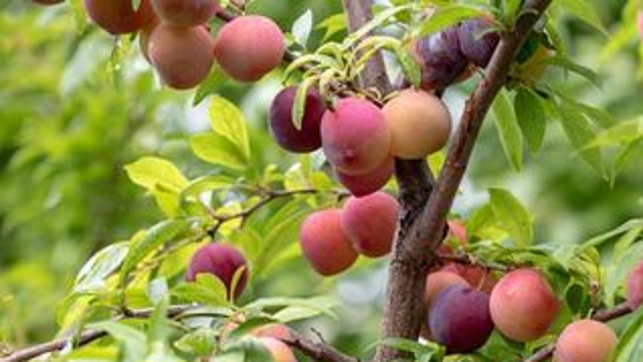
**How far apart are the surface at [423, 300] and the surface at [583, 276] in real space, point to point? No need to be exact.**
0.1m

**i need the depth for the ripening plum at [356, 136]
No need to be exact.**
1.5m

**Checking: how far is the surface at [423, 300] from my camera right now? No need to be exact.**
1.6m

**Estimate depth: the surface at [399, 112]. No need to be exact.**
1.5m

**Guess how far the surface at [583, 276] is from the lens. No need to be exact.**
1.5m

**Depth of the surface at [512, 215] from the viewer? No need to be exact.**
1.6m

